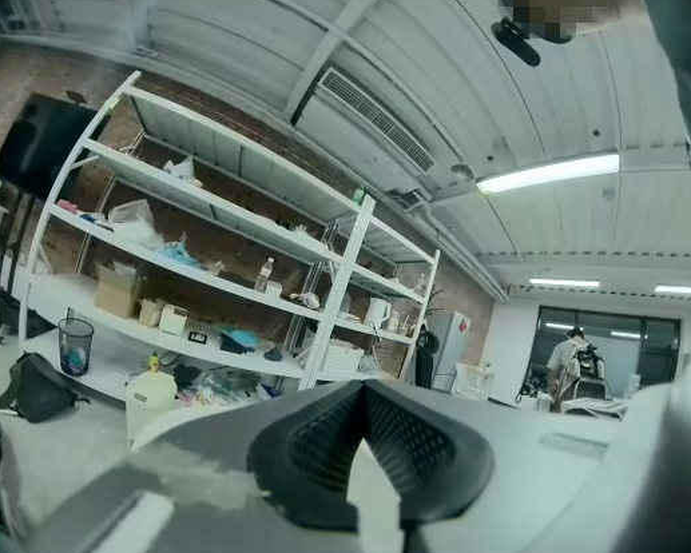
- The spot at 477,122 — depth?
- It's 122.6 cm away.
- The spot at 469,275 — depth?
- It's 347.4 cm away.
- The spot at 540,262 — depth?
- It's 236.0 cm away.
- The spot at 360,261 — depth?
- It's 216.6 cm away.
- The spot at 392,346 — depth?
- It's 247.4 cm away.
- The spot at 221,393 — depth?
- It's 115.1 cm away.
